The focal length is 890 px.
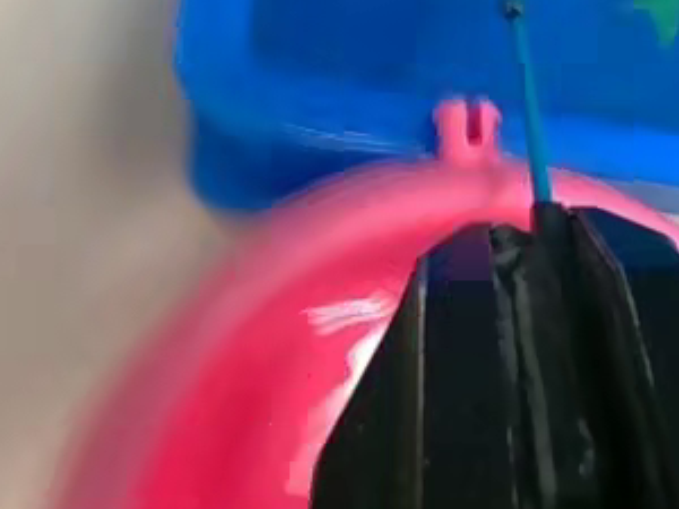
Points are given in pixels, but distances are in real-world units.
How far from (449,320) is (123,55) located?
16.4 centimetres

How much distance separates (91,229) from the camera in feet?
0.679

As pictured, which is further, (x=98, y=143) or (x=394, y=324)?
(x=98, y=143)

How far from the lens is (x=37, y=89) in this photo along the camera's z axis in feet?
0.693

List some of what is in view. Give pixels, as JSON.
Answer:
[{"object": "net handle", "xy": [530, 102]}]

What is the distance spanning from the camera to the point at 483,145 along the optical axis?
0.410 feet

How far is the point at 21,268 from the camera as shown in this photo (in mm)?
205

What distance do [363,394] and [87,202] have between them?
15.2cm

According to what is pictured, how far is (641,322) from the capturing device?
6.5 cm

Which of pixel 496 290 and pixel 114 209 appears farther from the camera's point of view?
pixel 114 209

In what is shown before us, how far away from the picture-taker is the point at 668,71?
209mm

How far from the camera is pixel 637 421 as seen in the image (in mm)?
60

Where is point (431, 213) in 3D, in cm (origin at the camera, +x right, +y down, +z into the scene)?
(1.3, -0.6, 12.6)

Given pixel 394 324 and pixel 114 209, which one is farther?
pixel 114 209

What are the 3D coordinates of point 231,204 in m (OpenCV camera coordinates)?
(-0.024, -0.012, 0.208)

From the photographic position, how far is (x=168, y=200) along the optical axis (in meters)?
0.209

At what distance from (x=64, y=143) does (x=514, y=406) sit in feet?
0.553

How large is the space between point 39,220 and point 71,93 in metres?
0.030
